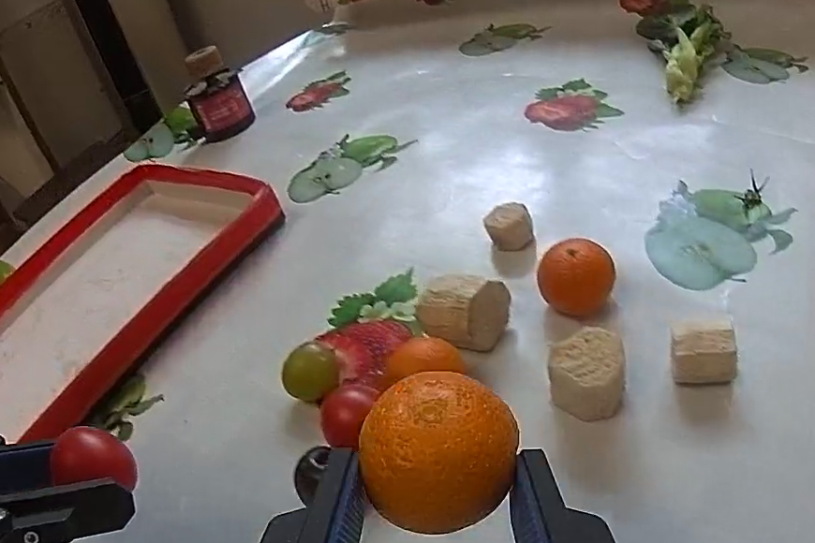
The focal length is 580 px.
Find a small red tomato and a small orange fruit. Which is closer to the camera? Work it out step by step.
Small red tomato: at (81, 456), depth ≈ 16.9 cm
Small orange fruit: at (576, 270), depth ≈ 24.8 cm
Comparison: 16.9 < 24.8
Closer: small red tomato
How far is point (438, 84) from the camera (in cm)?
49.0
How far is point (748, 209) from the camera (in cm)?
28.8
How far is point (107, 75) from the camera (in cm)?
172.3
